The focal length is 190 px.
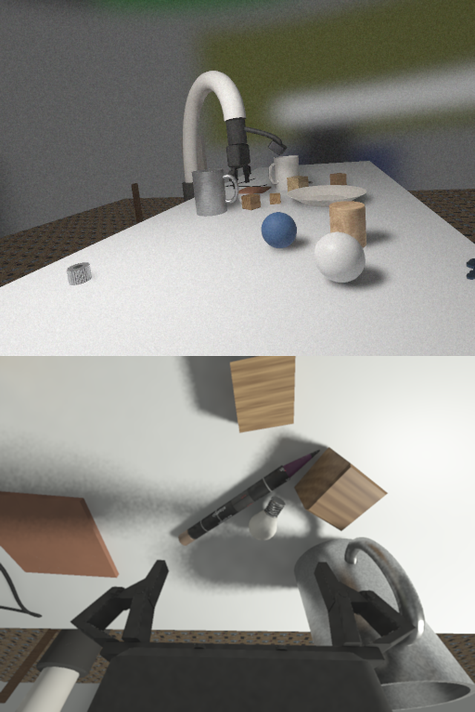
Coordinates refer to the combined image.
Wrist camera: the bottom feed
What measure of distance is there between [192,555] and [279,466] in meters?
0.119

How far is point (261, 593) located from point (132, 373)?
226mm

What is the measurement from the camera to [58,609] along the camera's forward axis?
0.873 ft

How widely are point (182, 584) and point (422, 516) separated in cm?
24.5

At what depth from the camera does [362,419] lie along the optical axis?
0.119 m

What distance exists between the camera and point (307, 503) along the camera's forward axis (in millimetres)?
122

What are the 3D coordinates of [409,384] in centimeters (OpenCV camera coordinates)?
(9.7, -8.5, 10.8)

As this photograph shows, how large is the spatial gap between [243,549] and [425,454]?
0.153 m

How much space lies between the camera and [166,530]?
176 millimetres

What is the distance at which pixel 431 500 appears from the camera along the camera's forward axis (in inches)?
6.07

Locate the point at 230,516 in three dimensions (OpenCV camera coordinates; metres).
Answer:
(-0.006, -0.014, 0.152)

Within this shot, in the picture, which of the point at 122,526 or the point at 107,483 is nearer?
the point at 107,483

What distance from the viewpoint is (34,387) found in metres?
0.110

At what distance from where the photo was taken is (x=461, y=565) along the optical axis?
20.2 cm

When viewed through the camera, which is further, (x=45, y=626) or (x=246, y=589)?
(x=45, y=626)

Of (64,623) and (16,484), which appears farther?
(64,623)

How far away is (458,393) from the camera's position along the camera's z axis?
0.111 m

